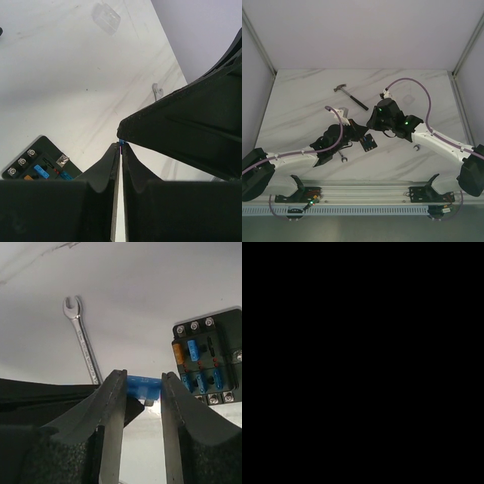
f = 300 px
What's the distance between the surface at <38, 309> and the small blue fuse near <141, 385> in millimetres? Tell me briefly. Close to 296 millimeters.
Need depth of the small blue fuse near <141, 385> from the camera. I need it in millimetres. Tell me briefly. Roughly 149 millimeters.
Is it the case that the surface at <226, 321> lies farther from the camera than the surface at <136, 322>? No.
Checking: how far is the surface at <118, 365> from my camera right now in millimetres? Tell me briefly. 346 millimeters.
Is it the surface at <232, 270> or the surface at <17, 252> that's closer to the camera? Answer in a sentence. The surface at <232, 270> is nearer.
Please report the distance between the lens and the surface at <38, 309>. I need it in millimetres. Tell me briefly. Close to 405 millimeters.
Distance of the surface at <118, 365> relative to the surface at <17, 252> in millimetres? Answer in a sentence. My estimate is 217 millimeters.
